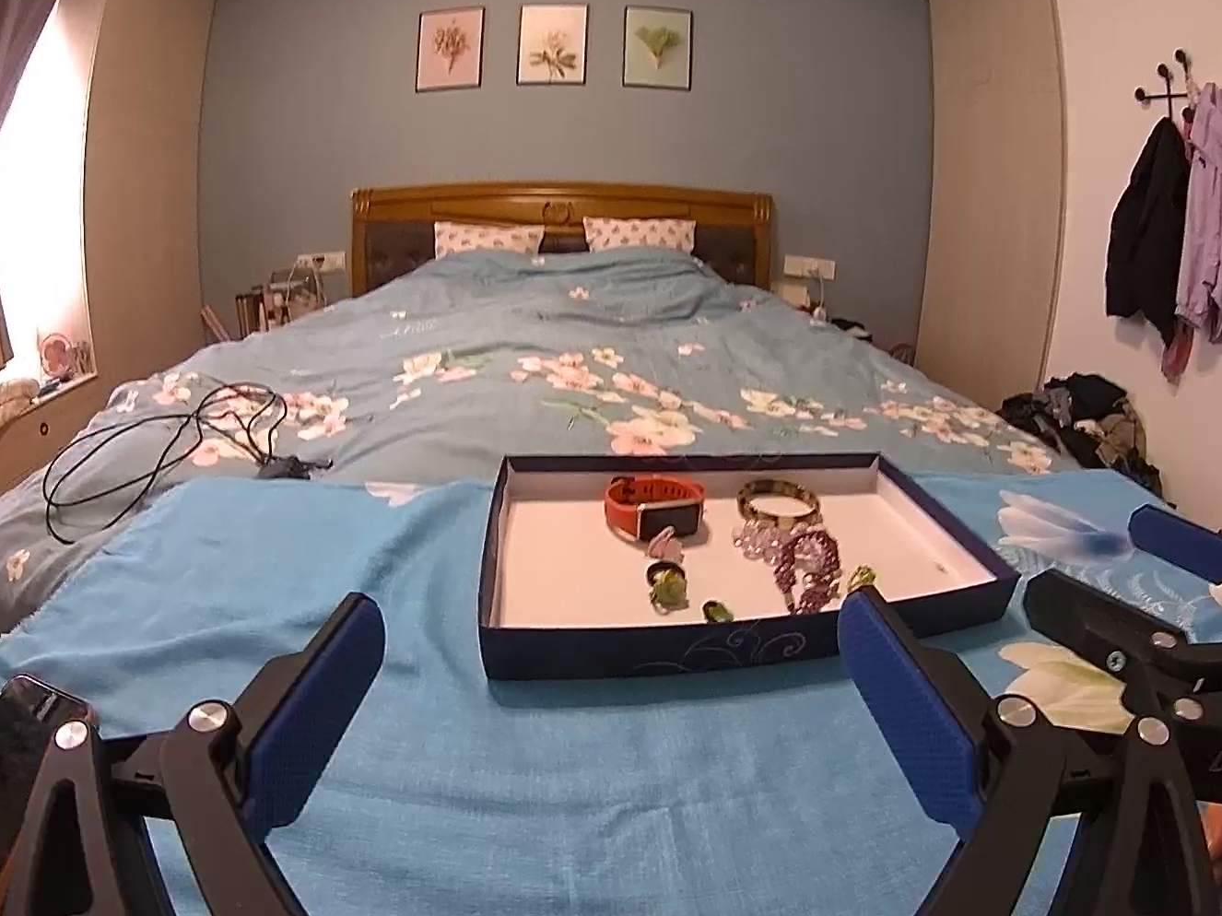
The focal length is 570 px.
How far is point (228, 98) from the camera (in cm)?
192.9
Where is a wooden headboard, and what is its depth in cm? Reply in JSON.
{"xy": [391, 221], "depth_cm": 215.2}
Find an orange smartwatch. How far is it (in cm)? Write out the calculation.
Location: (673, 508)
Edges: (604, 508), (702, 508)
Size in the image = 702 − 604 = 98 px
True size ≈ 6.2 cm
Distance = focal length × true size / size in the image = 570 × 6.2 / 98 = 36.1 cm
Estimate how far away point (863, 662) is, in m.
0.096
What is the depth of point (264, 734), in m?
0.062
